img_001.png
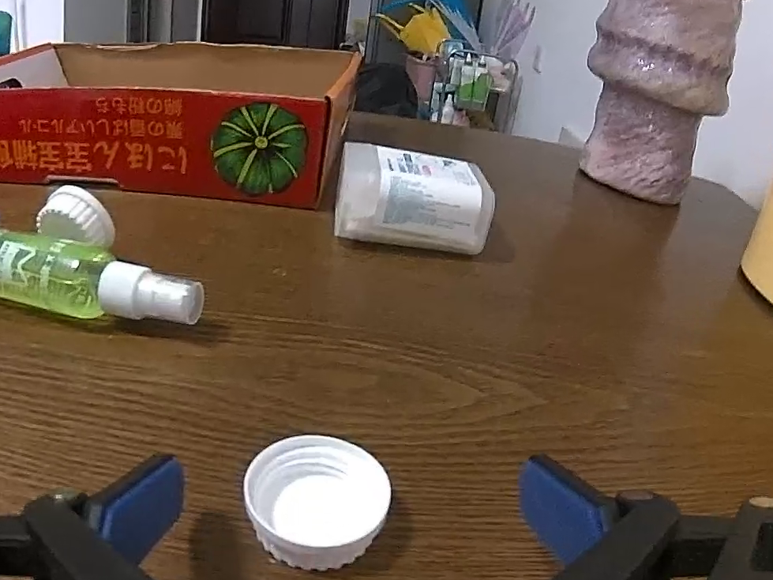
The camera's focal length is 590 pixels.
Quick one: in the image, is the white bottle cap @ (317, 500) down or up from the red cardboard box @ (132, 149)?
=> down
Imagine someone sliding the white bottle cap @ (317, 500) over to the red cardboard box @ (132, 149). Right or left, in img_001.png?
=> left
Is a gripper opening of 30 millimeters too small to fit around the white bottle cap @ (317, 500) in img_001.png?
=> yes
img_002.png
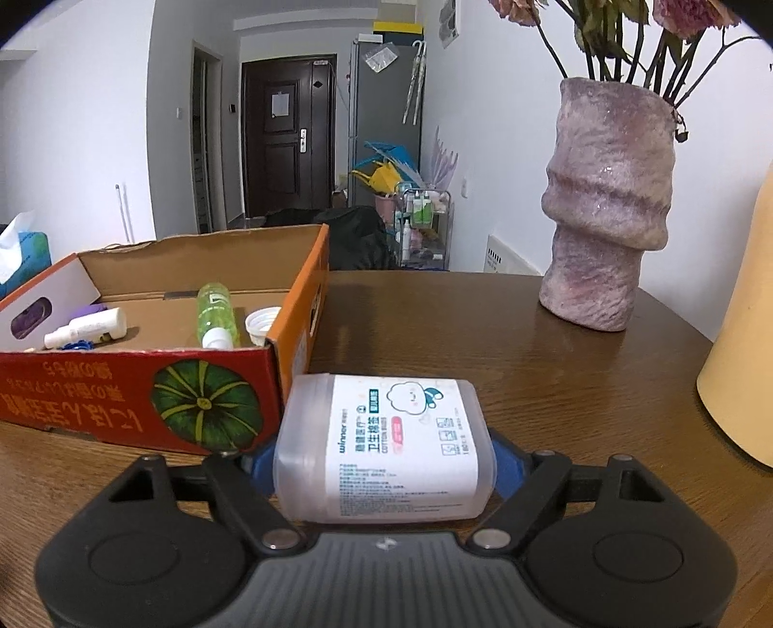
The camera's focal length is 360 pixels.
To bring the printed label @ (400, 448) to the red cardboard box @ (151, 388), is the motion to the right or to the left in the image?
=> left
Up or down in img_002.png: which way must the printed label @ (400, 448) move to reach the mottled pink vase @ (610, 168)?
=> up
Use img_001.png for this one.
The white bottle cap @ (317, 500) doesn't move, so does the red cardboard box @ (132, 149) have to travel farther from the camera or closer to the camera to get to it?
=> closer
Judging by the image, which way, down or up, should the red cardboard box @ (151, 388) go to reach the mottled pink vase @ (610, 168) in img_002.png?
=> up
